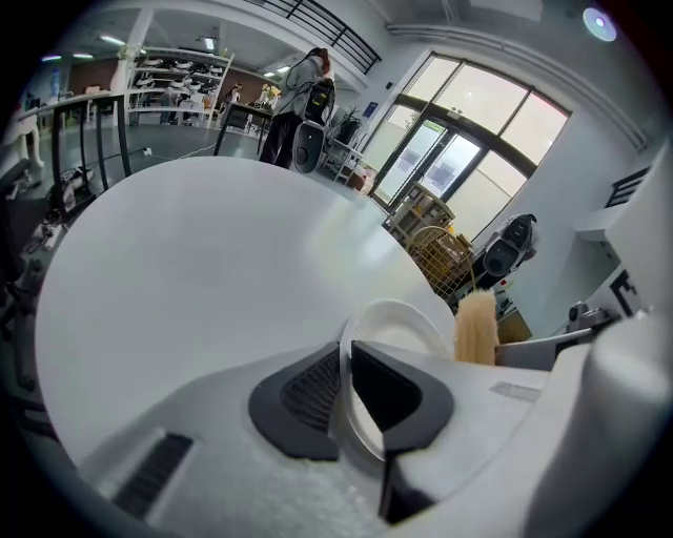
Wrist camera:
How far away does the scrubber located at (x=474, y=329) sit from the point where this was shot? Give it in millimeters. 124
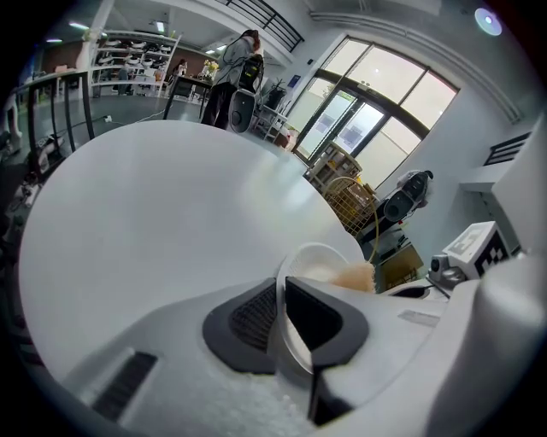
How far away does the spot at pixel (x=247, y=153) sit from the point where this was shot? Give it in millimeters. 277
